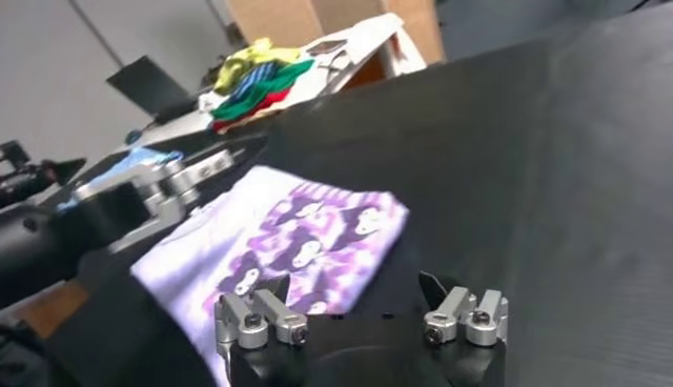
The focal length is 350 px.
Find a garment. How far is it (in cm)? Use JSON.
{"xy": [229, 110], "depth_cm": 86.4}
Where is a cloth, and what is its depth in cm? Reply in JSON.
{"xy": [309, 230], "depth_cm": 33.1}
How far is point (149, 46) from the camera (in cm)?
324.3
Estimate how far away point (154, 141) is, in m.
1.30
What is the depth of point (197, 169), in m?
0.20
